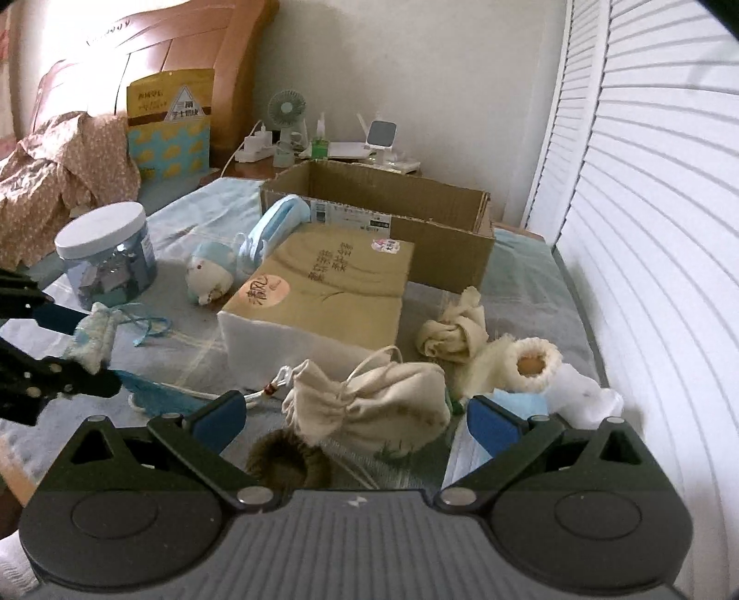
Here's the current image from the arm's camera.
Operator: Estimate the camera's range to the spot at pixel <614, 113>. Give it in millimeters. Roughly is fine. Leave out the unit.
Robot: 283
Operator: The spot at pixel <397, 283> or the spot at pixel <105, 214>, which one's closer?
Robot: spot at pixel <397, 283>
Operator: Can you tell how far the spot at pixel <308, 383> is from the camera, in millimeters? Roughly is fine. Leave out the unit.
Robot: 133
